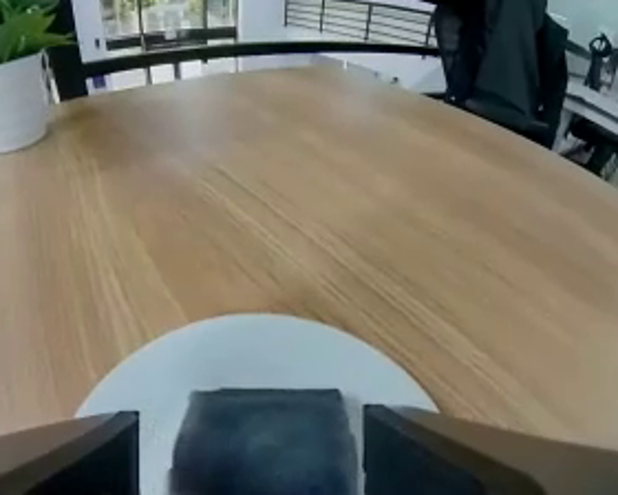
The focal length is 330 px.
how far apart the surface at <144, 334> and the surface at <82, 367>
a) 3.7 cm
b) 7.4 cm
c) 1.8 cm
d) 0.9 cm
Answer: a) 3.7 cm
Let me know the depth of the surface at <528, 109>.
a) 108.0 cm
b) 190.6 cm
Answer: a) 108.0 cm
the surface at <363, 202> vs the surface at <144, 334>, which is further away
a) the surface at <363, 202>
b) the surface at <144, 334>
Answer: a) the surface at <363, 202>
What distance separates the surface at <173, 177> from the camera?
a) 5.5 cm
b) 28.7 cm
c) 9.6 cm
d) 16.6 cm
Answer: b) 28.7 cm
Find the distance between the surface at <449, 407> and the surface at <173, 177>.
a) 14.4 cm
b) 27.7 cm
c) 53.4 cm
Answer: b) 27.7 cm
